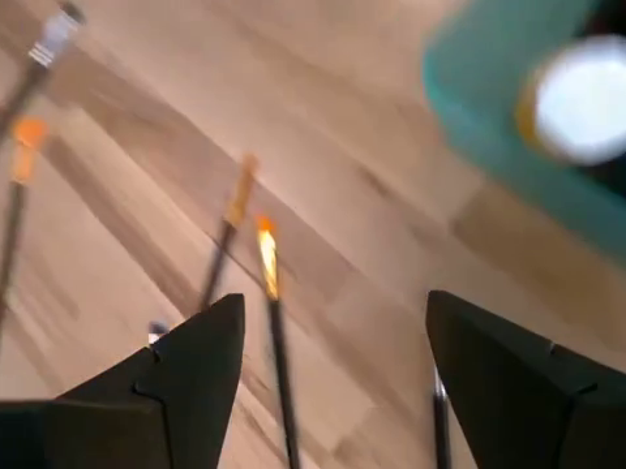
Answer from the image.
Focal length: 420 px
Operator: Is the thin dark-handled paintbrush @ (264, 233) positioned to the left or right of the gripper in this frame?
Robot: left
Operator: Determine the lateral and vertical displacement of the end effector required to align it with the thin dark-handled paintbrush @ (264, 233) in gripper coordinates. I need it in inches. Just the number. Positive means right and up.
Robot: -1.3, -1.1
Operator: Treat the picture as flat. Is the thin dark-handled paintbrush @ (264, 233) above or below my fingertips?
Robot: above
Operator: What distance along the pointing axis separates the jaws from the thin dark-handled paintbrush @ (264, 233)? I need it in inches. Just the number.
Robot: 5.0
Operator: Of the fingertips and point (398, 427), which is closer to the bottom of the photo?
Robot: point (398, 427)
